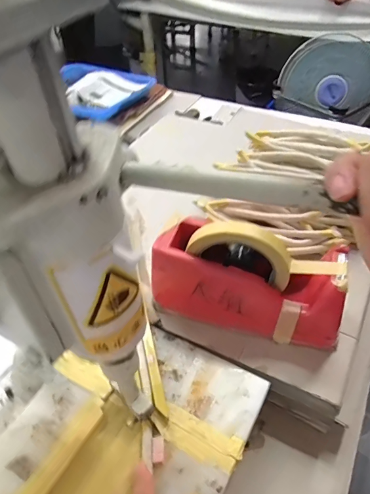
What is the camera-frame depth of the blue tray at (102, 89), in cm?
91.8
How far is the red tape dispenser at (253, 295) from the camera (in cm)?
39.2
